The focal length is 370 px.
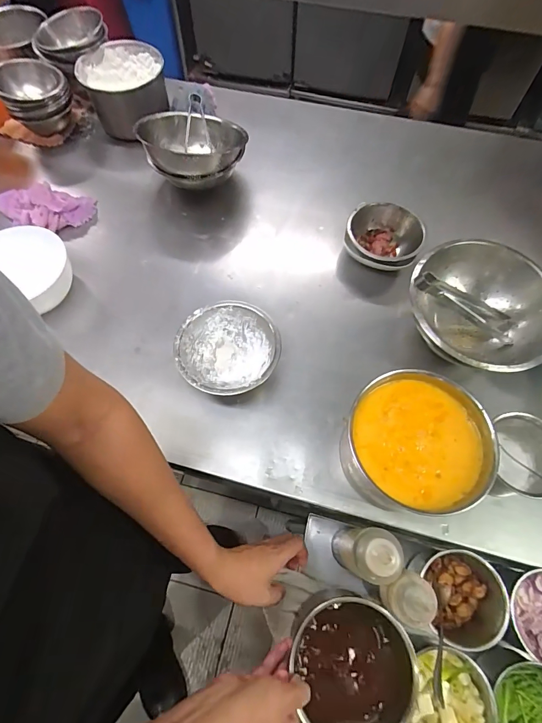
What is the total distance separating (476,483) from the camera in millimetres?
492

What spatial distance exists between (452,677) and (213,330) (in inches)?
24.51

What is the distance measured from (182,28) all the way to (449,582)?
2.706m

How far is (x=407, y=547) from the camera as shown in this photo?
2.009ft

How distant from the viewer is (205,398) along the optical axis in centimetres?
64.6

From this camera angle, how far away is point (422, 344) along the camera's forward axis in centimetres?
68.3

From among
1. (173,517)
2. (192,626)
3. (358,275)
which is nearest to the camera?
(173,517)

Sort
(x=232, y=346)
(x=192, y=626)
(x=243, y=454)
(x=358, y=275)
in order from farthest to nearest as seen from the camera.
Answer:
(x=192, y=626)
(x=358, y=275)
(x=232, y=346)
(x=243, y=454)

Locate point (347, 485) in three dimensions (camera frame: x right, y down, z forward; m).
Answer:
(0.122, 0.196, 0.586)

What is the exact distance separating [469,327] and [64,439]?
0.648 m

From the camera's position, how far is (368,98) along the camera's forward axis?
75.53 inches

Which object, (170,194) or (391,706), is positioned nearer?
(391,706)

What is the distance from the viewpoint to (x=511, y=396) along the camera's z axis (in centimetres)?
66.6

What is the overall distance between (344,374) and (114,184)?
0.721 m

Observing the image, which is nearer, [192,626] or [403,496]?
[403,496]

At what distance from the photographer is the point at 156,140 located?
2.705ft

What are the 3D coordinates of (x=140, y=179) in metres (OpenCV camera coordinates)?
(-0.306, -0.427, 0.867)

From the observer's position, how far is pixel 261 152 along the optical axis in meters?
0.963

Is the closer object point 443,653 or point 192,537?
point 192,537

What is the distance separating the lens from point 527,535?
0.561 metres

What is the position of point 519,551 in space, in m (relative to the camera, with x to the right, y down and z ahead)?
(0.371, 0.283, 0.550)

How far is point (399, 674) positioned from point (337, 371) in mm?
432

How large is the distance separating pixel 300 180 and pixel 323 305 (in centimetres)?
43.7
